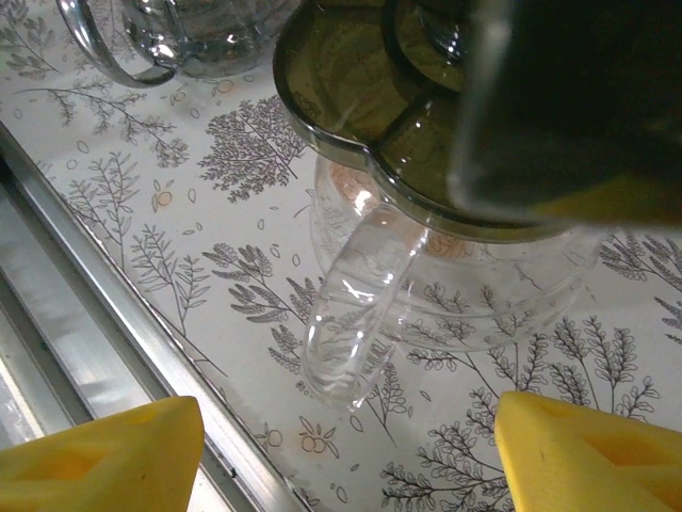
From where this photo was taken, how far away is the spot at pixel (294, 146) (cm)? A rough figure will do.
20 centimeters
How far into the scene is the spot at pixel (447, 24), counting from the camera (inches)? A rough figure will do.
3 inches
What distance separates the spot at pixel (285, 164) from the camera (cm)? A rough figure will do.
20 centimeters
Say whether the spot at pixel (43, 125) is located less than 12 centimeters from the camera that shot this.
no
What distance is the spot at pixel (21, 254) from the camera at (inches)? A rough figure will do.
8 inches
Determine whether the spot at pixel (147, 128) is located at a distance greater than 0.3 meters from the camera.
no
